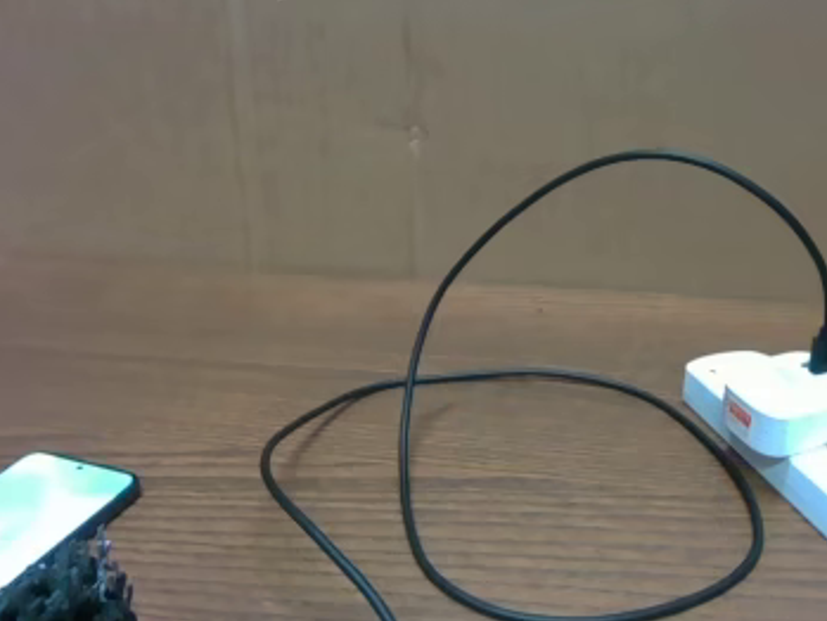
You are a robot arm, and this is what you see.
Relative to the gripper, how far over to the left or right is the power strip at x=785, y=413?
13.0 cm right.
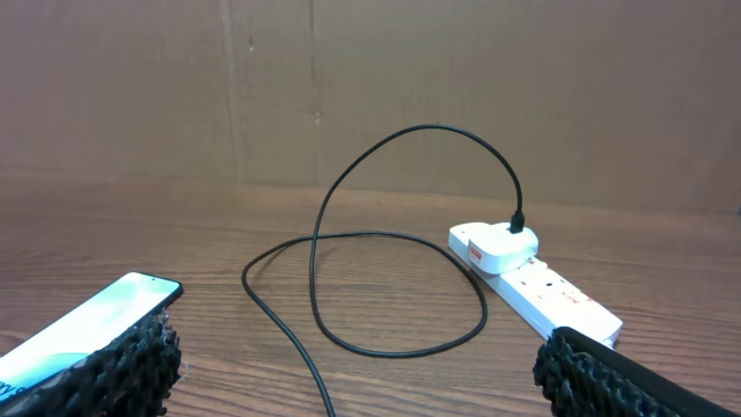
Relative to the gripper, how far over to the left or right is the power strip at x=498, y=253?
13.0 cm right.
